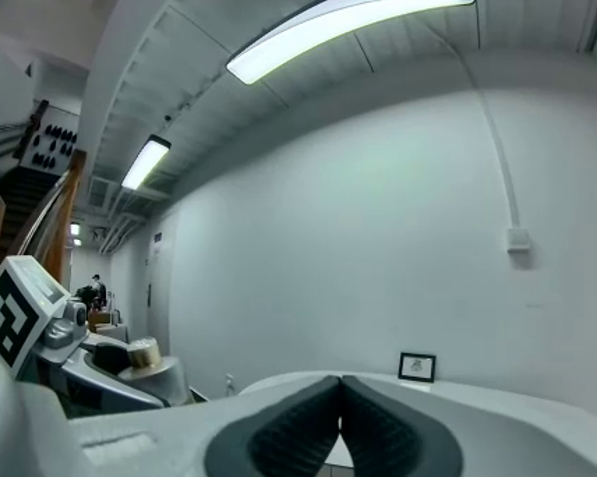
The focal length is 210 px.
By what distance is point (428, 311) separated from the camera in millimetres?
724

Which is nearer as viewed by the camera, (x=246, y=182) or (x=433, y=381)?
(x=433, y=381)

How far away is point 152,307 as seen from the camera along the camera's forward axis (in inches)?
103.95

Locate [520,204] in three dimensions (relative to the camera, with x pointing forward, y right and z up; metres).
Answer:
(0.580, 0.889, 0.184)

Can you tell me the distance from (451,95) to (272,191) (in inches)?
48.69

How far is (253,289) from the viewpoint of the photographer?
4.569 feet

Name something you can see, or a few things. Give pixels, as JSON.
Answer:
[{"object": "bottle", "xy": [144, 356]}, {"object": "table", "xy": [551, 419]}]

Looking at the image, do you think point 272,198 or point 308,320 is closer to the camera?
point 308,320

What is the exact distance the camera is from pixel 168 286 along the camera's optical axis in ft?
7.707

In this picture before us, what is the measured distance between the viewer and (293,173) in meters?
1.404

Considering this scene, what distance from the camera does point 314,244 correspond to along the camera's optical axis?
116.2 cm

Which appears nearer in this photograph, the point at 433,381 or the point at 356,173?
the point at 433,381

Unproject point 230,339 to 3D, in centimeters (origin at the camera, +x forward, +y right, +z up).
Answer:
(144.6, -52.2, -72.5)

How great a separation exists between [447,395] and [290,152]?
1.613 metres

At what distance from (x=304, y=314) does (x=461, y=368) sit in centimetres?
80.6

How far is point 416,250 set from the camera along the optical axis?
82.2 cm

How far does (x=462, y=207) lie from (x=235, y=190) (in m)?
1.630

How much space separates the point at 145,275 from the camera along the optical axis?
118.96 inches
